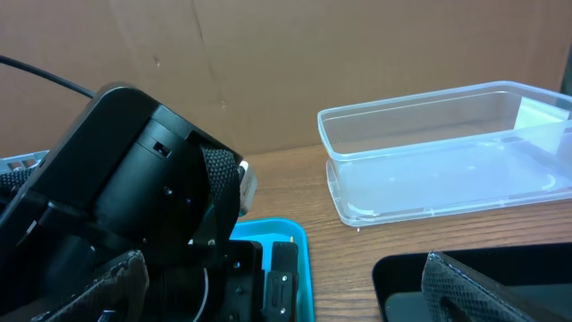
[INFO] sideways alignment to the teal tray at pixel (266, 231) (m): left: 0.024
[INFO] the teal tray at pixel (266, 231) observed depth (m): 0.388
